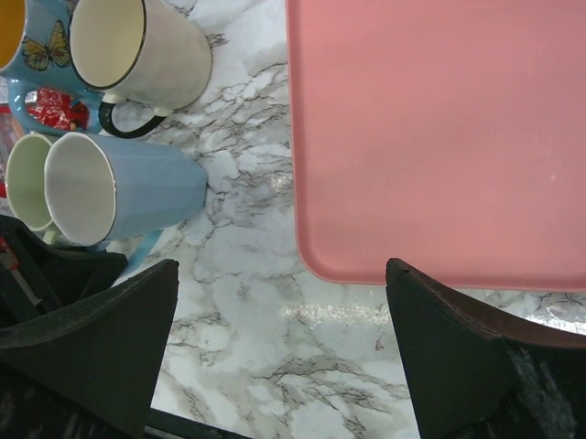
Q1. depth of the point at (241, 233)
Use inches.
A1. 13.2 in.

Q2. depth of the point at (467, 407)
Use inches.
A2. 3.1 in.

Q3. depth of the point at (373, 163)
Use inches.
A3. 11.0 in.

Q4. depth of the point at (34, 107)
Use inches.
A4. 15.4 in.

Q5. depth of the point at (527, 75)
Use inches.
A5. 9.2 in.

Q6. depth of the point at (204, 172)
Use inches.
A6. 13.7 in.

